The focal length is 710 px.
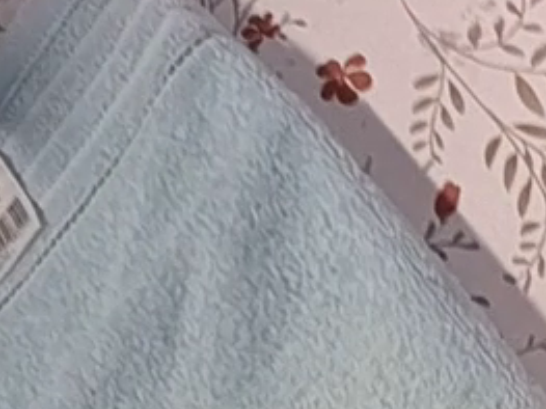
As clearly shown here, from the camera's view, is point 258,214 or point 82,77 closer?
point 258,214

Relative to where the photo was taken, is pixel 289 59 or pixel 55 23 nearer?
pixel 289 59

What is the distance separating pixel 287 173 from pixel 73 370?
8.4cm

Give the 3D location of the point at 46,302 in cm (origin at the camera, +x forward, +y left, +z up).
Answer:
(20.9, 7.0, -2.9)

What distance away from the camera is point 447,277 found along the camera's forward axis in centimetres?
16.3

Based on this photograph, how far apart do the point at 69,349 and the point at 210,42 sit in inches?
3.91

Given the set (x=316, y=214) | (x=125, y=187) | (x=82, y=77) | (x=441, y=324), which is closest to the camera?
(x=441, y=324)

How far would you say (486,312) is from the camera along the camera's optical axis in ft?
0.537

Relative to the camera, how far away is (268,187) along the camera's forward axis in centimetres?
18.5

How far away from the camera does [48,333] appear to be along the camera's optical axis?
0.673 ft

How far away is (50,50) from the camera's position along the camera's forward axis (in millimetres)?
234

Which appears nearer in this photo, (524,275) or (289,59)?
(524,275)

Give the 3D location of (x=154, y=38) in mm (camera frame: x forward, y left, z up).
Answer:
(214, 36, 52)

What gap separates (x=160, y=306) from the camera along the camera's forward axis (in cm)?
19.0

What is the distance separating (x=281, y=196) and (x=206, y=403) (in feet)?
0.187

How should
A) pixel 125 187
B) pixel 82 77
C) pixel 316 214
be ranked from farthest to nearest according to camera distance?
pixel 82 77 > pixel 125 187 > pixel 316 214

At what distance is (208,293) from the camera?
184 mm

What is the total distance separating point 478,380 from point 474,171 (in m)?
0.054

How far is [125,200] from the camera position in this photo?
205mm

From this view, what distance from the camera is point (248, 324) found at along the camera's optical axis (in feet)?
0.583

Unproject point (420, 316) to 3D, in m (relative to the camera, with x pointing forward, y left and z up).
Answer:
(0.160, -0.034, -0.025)

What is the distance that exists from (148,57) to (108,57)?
0.66 inches

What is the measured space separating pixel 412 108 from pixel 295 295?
0.059m
